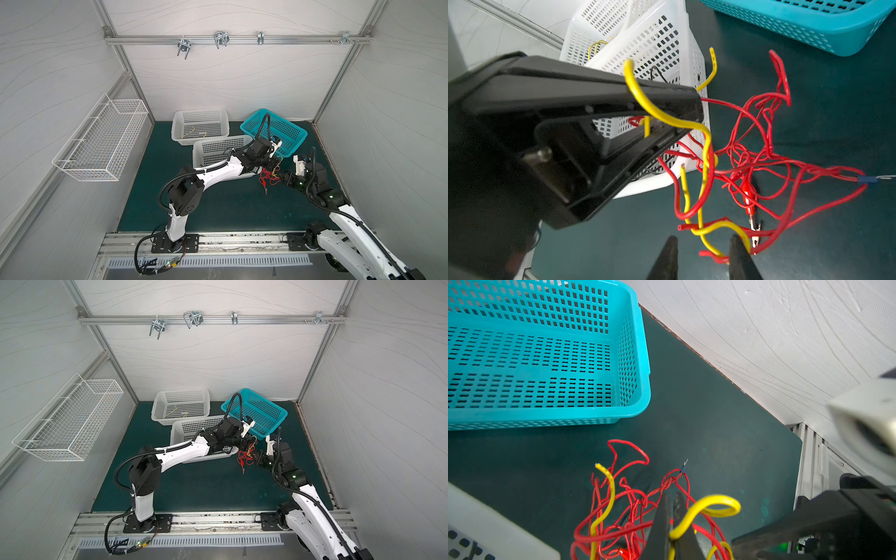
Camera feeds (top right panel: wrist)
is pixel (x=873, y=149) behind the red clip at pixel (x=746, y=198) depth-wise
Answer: No
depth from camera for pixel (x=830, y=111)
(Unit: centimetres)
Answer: The z-distance from the camera to pixel (x=830, y=111) is 20.1 centimetres.
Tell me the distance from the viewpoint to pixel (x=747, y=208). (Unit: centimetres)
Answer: Pixel (x=747, y=208) sits 24.2 centimetres from the camera.
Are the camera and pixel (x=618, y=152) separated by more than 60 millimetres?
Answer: Yes
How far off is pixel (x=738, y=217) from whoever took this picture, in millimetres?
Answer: From where the picture was taken, pixel (x=738, y=217) is about 249 millimetres away.
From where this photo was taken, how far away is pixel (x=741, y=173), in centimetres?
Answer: Pixel (x=741, y=173) is at a depth of 25.0 centimetres.
